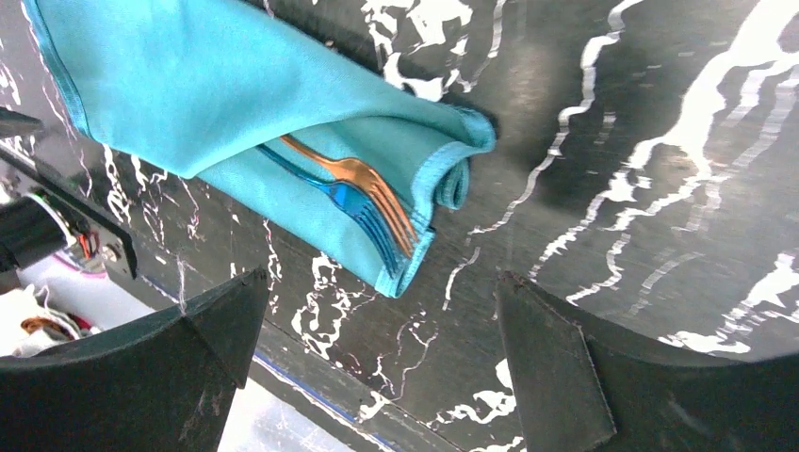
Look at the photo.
**Tell me how much farther the gripper must advance to line up with the thin copper-toned utensil near (350, 169). Measure in inches.**
2.7 in in the pointing direction.

**how much to nudge the hand left or right for the blue fork
Measure in inches.**
0.7 in to the left, roughly.

**Find the left/right offset of the thin copper-toned utensil near (350, 169) relative to the tips of the gripper. Measure in inches.**
Best guess: 0.6 in to the left.

